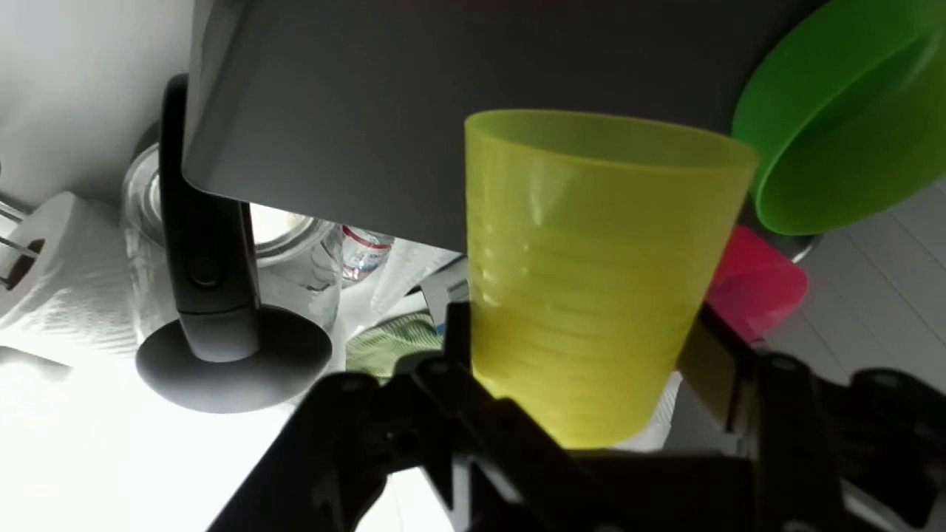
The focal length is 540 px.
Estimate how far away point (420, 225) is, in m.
0.260
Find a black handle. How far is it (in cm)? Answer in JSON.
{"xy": [211, 243], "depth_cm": 28.0}
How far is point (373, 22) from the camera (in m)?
0.175
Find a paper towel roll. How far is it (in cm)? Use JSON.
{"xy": [75, 266], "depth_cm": 37.7}
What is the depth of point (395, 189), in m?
0.237
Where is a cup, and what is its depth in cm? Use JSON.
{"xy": [592, 281], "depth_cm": 11.9}
